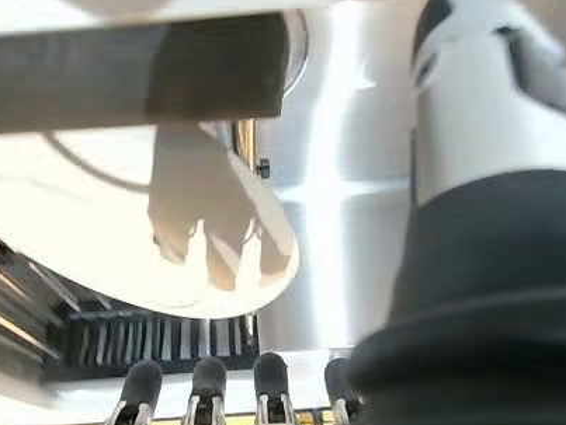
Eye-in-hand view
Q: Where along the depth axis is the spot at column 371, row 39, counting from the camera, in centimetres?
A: 37.8 cm from the camera.
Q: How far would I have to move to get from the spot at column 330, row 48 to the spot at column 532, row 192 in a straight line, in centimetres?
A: Around 34.6 cm, point to point.
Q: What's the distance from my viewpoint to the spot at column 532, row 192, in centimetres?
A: 5.9 cm, roughly.
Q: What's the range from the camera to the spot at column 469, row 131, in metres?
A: It's roughly 0.069 m from the lens.
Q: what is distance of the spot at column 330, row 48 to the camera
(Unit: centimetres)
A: Somewhere near 37.8 cm.
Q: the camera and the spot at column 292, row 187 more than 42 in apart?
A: Nope.
